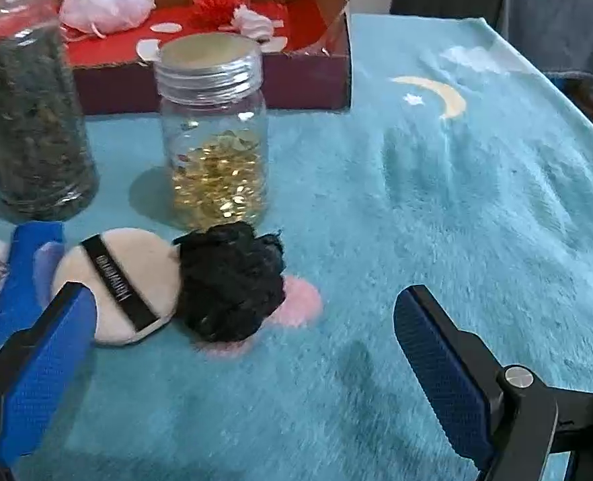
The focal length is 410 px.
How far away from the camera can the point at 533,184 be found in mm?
212

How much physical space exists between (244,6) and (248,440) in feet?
1.176

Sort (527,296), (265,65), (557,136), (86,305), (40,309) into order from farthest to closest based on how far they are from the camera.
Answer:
1. (557,136)
2. (265,65)
3. (527,296)
4. (40,309)
5. (86,305)

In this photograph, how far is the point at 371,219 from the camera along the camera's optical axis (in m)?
0.190

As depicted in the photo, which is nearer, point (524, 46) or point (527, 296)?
point (527, 296)

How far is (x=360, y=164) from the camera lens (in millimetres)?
219

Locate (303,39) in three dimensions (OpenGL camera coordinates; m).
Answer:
(0.009, 0.174, -0.332)

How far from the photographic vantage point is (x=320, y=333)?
0.149 meters

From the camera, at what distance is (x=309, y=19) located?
34.5 cm

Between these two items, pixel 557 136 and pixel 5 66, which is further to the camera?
pixel 557 136

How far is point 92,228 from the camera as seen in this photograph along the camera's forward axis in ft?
0.590

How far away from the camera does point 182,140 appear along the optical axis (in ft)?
0.493

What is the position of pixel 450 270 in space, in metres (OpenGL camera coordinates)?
(0.066, -0.014, -0.170)

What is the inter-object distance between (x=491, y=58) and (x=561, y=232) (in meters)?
0.237

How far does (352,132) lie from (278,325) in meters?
0.138

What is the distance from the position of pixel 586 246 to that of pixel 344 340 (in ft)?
0.459

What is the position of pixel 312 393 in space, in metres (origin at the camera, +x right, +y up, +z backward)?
(0.006, -0.051, -0.133)

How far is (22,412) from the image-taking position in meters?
0.065

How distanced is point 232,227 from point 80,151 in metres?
0.091

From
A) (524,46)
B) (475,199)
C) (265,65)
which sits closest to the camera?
(475,199)

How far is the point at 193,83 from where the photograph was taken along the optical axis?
5.16 inches

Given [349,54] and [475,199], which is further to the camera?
[349,54]

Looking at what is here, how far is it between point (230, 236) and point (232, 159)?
34 mm
